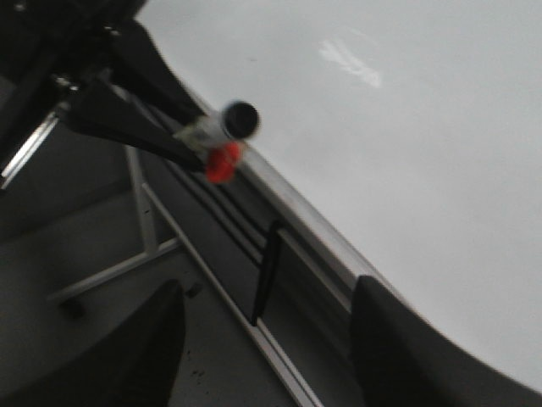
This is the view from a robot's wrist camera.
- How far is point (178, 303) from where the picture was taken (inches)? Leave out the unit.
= 3.8
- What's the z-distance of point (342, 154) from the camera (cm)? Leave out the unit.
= 37.1
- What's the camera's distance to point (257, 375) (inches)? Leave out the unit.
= 41.8
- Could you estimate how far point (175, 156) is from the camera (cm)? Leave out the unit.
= 22.1
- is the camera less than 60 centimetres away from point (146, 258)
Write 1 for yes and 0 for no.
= 0
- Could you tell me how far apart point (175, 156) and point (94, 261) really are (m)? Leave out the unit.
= 1.133
